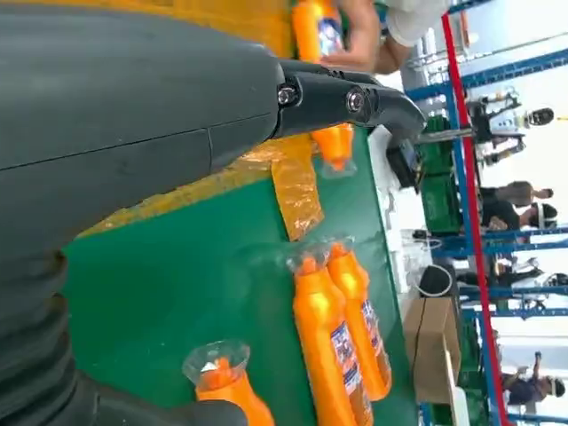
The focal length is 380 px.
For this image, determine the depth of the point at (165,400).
It's roughly 35.7 cm from the lens.
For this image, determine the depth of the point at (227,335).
It's roughly 43.6 cm from the lens.
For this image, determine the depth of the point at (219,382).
It's roughly 37.7 cm from the lens.
